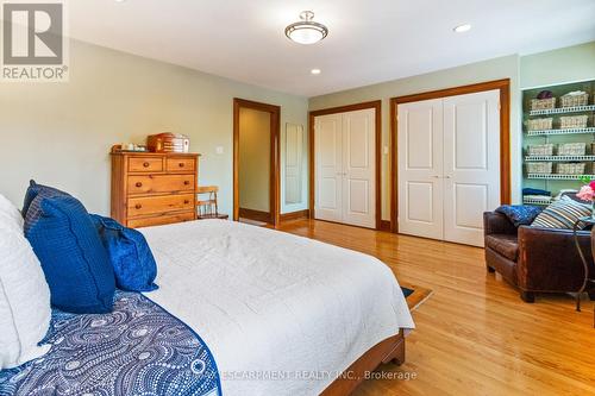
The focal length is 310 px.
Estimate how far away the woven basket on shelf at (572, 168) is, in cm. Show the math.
Opposite edges: (555, 168), (585, 168)
Actual size ≈ 34.8 cm
Size in the image = 585 − 555 = 30 px
Distance = focal length × actual size ÷ size in the image = 310 × 34.8 ÷ 30 = 359.6 cm
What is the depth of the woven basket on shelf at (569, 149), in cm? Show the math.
Opposite edges: (557, 149), (586, 149)
Actual size ≈ 32.8 cm
Size in the image = 586 − 557 = 29 px
Distance = focal length × actual size ÷ size in the image = 310 × 32.8 ÷ 29 = 350.6 cm
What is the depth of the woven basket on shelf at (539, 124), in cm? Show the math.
Opposite edges: (526, 125), (552, 124)
Actual size ≈ 32.5 cm
Size in the image = √((552 − 526)² + (125 − 124)²) = 26 px
Distance = focal length × actual size ÷ size in the image = 310 × 32.5 ÷ 26 = 387.5 cm
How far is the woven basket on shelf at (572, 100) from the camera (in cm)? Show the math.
Opposite edges: (559, 101), (587, 97)
Actual size ≈ 32.5 cm
Size in the image = √((587 − 559)² + (101 − 97)²) = 28 px
Distance = focal length × actual size ÷ size in the image = 310 × 32.5 ÷ 28 = 359.8 cm
